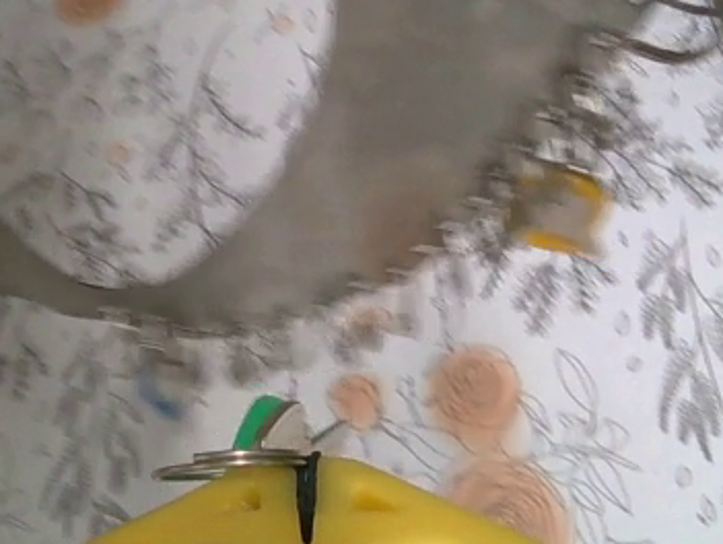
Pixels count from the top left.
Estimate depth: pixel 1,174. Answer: Roughly 13.1 in
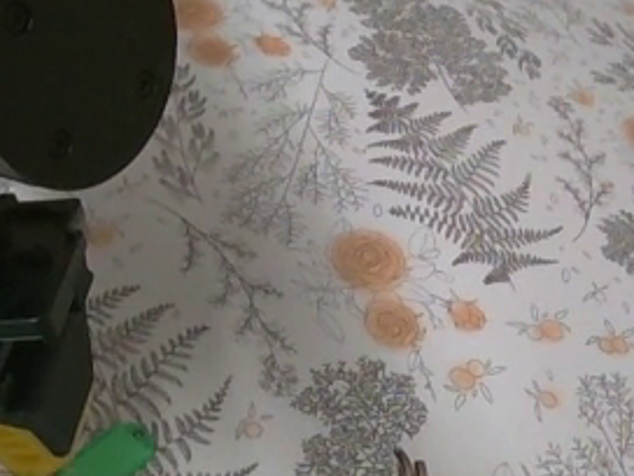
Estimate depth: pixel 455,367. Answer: Roughly 16.7 in
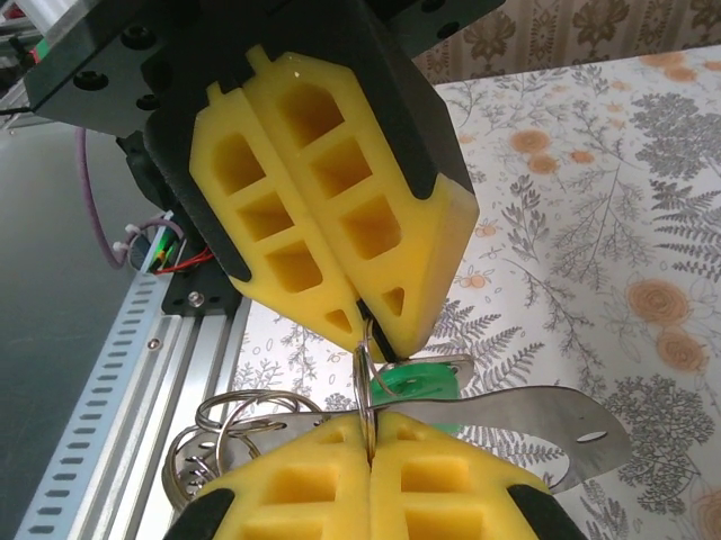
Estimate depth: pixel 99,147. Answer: Roughly 24.2 in
